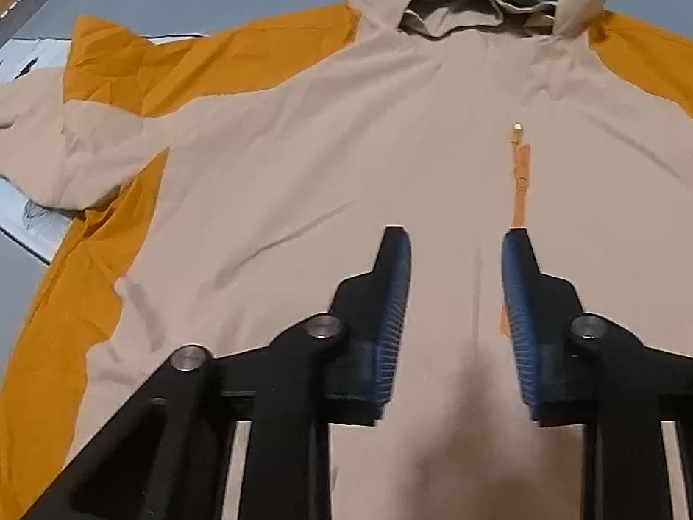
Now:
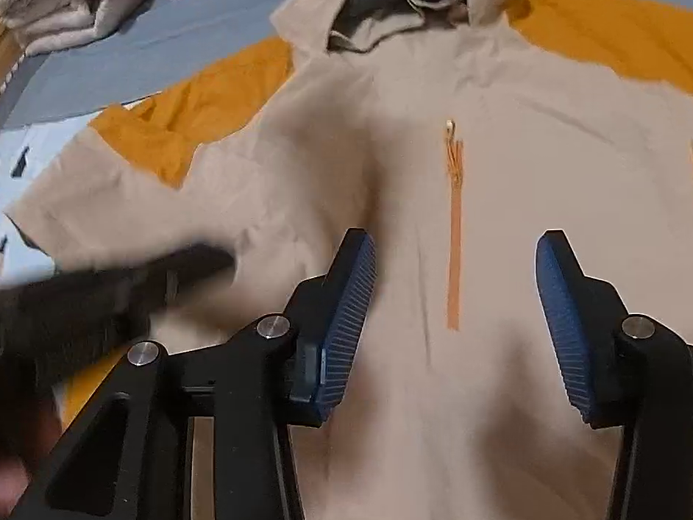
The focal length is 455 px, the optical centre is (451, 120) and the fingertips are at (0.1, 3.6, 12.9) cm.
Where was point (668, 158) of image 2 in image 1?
out of view
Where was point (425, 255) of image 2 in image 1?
[481, 255]
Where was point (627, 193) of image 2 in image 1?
[688, 226]
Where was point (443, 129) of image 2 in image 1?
[511, 131]
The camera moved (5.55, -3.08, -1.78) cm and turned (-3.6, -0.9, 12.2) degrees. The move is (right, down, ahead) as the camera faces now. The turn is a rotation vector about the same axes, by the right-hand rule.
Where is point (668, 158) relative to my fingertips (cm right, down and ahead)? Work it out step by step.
In image 1: out of view, so can't triangulate
Depth by eye ≈ 29.5 cm
Right of the camera ≈ 15.4 cm
Down from the camera ≈ 2.7 cm
From the fingertips = (right, down, depth) − fingertips = (15.4, 2.7, 29.5) − (0.1, 3.6, 12.9) = (15.3, -0.9, 16.6) cm
Between the fingers? no
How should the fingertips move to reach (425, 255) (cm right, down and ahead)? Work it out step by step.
In image 1: (481, 255)
Lens distortion: small
With the camera's turn undone = (481, 255) rotated by (3.6, 0.9, -12.2) degrees = (512, 215)
Parallax in x = 512 − 425 = 87 px
Pixels from centre = 512 − 451 = 61 px
Depth = (focal length × move right − pixels from centre × move ahead) / parallax = (455 × 5.55 − 61 × (-1.78)) / 87 = (2525.25 − (-108.58)) / 87 = 2633.83 / 87 = 30.3 cm
Right of the camera ≈ -1.8 cm
Down from the camera ≈ 9.3 cm
From the fingertips = (right, down, depth) − fingertips = (-1.8, 9.3, 30.3) − (0.1, 3.6, 12.9) = (-1.9, 5.7, 17.4) cm
Between the fingers? no
